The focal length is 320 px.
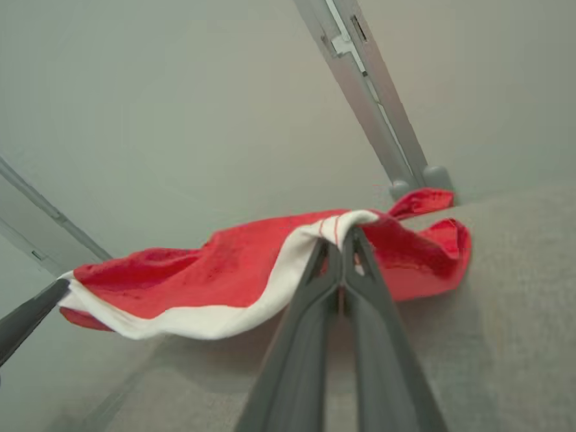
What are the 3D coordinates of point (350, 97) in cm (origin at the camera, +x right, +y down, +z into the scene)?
(9.8, -18.3, 48.6)

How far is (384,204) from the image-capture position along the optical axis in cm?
58.0

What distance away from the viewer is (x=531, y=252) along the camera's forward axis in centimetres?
17.7

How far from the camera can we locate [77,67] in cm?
65.3

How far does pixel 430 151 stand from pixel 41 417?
595 millimetres

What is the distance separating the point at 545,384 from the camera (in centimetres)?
11.9

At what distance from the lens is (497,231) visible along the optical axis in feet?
0.68

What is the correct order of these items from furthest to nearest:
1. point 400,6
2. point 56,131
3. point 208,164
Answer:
point 56,131 > point 208,164 > point 400,6

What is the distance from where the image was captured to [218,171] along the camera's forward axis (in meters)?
0.69

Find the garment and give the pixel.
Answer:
(208, 276)

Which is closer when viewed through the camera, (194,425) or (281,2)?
(194,425)

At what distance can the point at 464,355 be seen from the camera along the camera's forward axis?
5.92 inches

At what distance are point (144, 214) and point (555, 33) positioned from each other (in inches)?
35.88

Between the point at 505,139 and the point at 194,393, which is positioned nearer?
the point at 194,393

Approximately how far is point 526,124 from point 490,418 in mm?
438

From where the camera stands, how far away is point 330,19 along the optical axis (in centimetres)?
43.1

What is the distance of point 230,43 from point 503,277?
49.7 cm

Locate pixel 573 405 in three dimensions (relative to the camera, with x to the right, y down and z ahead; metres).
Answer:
(0.110, 0.074, 0.108)
